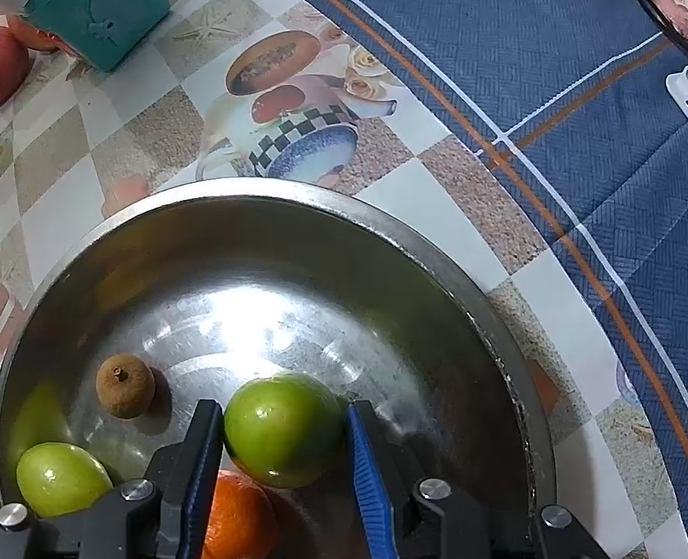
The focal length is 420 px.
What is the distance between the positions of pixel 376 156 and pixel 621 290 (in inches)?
4.53

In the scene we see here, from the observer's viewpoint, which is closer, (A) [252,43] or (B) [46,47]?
(A) [252,43]

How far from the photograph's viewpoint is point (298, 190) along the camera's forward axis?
5.35 inches

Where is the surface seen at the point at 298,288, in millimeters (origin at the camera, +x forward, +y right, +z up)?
(159, -18, -4)

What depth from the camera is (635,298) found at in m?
0.14

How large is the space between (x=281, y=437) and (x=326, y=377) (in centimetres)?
5.1

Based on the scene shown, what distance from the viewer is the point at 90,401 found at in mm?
165

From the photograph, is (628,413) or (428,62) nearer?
(628,413)

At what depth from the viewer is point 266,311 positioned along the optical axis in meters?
0.16

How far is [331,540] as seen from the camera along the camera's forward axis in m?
0.14

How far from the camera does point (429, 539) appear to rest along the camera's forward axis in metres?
0.07

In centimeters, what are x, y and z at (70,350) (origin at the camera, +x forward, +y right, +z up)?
(16.2, -12.6, -3.2)

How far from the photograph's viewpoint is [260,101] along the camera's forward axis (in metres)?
0.19

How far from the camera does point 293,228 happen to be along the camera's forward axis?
14.3 cm

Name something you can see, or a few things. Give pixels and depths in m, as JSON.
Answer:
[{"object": "round green fruit", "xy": [281, 429], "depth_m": 0.102}, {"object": "bowl", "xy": [281, 192], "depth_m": 0.137}]

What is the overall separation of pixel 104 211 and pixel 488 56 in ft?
0.69

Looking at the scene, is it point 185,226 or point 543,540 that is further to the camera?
point 185,226
